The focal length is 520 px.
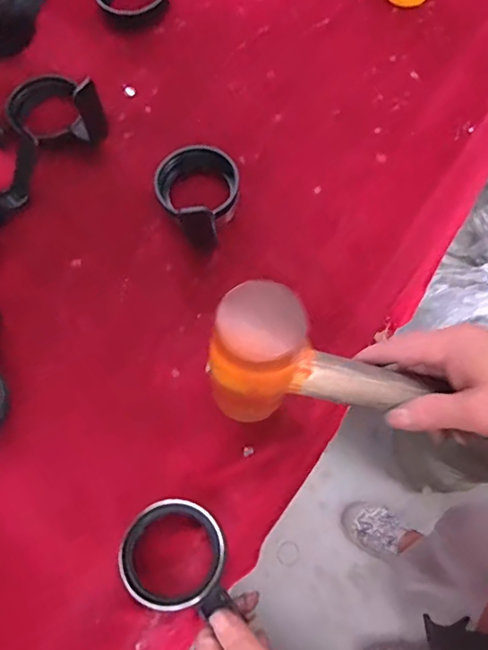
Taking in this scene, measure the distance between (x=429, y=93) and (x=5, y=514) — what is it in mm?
528

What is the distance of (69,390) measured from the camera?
16.63 inches

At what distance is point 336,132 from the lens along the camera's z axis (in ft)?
1.675

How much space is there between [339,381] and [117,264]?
0.782 feet

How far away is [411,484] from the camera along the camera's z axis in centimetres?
102.8

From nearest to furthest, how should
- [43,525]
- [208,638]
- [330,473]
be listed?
[208,638] < [43,525] < [330,473]

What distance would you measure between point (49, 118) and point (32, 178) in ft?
0.211

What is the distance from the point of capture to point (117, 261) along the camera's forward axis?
0.466 metres

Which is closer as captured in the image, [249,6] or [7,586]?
[7,586]

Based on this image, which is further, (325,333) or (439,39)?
(439,39)

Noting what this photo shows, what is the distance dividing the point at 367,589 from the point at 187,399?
803 millimetres

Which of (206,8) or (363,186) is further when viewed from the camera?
(206,8)

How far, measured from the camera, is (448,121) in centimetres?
50.5

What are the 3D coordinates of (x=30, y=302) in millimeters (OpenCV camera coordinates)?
(-174, -16, 451)

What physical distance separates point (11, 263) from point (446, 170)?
1.295 feet

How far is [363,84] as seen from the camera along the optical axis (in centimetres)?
53.4

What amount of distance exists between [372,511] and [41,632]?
787 mm

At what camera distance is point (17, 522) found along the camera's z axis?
38.6 cm

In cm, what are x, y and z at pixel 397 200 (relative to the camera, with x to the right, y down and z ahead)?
(13.9, -10.9, 47.4)

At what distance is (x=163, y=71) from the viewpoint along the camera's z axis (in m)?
0.555

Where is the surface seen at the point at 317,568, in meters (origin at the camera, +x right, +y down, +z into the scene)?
(0.151, 0.497, 1.008)

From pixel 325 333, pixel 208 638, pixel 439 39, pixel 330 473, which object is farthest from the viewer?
pixel 330 473

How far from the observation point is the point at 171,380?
41.9cm
